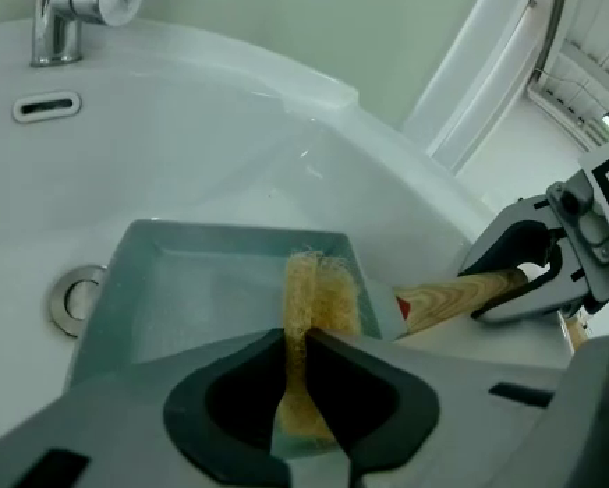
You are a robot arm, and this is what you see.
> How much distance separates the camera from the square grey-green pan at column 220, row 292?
Close to 16.9 cm.
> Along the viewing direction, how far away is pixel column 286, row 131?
I'd say 24.9 cm.
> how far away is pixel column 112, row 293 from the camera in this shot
Approximately 11.5 cm.
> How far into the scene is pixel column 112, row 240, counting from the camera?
Roughly 15.6 cm.
